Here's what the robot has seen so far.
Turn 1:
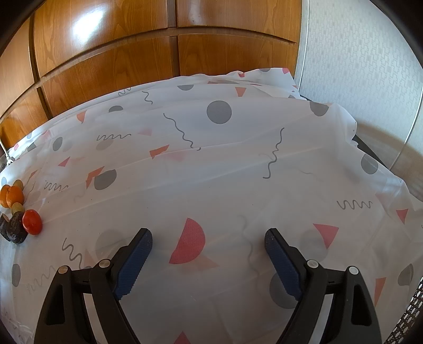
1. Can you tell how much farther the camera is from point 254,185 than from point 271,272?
approximately 52 mm
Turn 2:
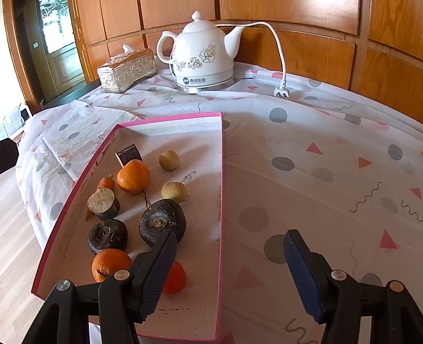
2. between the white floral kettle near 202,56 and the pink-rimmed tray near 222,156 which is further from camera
the white floral kettle
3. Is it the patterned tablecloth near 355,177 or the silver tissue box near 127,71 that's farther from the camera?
the silver tissue box
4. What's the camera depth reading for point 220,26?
approximately 493 mm
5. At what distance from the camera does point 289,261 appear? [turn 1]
approximately 71 mm
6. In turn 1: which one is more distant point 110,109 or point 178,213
point 110,109
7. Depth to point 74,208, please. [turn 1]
approximately 129 mm
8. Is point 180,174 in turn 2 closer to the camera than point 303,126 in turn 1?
no
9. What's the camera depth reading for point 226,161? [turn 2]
approximately 278 mm
